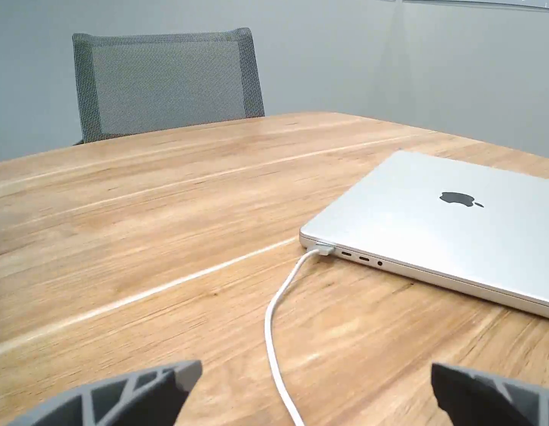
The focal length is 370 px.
<question>Estimate the camera's range to the spot at (77, 350). Measure in cm.</question>
<answer>20.8 centimeters</answer>
<question>Estimate the camera's range to the table at pixel (96, 264). Measure in cm.</question>
<answer>29.7 centimeters</answer>
<question>Estimate the camera's range to the MacBook at pixel (453, 224). Measure in cm.</question>
<answer>31.9 centimeters</answer>
<question>Estimate the camera's range to the spot at (450, 404). Measure in cm.</question>
<answer>9.3 centimeters</answer>
<question>Estimate the camera's range to the spot at (337, 63). Measure in cm.</question>
<answer>244.2 centimeters</answer>
<question>Estimate the camera's range to the spot at (423, 39). Measure in cm.</question>
<answer>249.0 centimeters</answer>
<question>What distance is the spot at (429, 275) from the camera at in cm?</question>
<answer>25.4 centimeters</answer>
